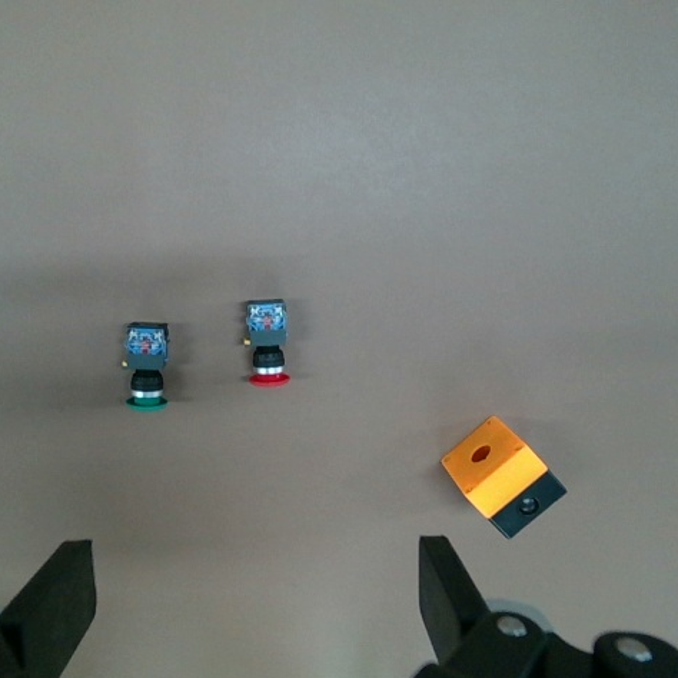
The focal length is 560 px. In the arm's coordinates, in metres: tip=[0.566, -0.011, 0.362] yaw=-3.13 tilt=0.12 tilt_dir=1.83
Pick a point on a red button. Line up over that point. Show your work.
Red button: pixel (265, 351)
Going straight down, the gripper lands at: (266, 325)
Offset right in the image ~ -0.001 m
Offset up in the image ~ -0.024 m
Image right, in the arm's axes = (cos(yaw), sin(yaw)) = (cos(-3.13), sin(-3.13)) = (-1.000, -0.012)
Image up, in the arm's axes = (-sin(yaw), cos(yaw)) = (0.012, -1.000)
Move = offset right * image right + offset up * image up = -0.001 * (-1.000, -0.012) + (-0.024) * (0.012, -1.000) = (0.001, 0.024) m
Target = tip + move = (0.566, -0.011) + (0.001, 0.024) = (0.567, 0.013) m
Distance to move = sqrt(0.001**2 + 0.024**2) = 0.024 m
Already lined up (within 0.02 m)? 0.024 >= 0.02, so no
